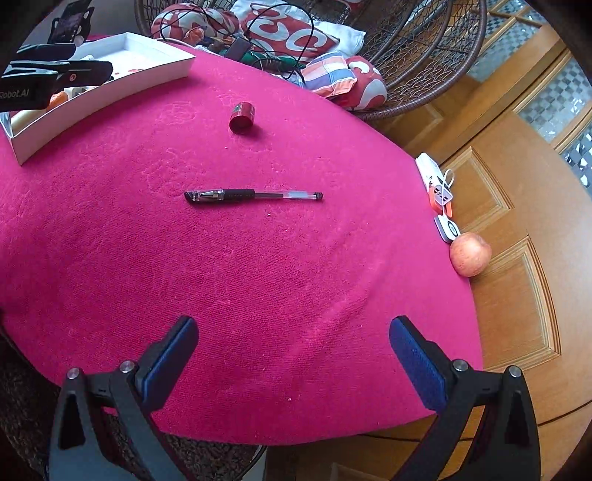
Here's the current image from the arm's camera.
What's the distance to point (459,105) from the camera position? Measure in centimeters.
44.7 centimeters

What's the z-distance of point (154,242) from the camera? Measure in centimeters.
15.0 centimeters

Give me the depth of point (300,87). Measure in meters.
0.427 meters

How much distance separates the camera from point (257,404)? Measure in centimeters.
13.0 centimeters

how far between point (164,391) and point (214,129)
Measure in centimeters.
26.6 centimeters

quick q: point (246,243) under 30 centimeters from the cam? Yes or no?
Yes

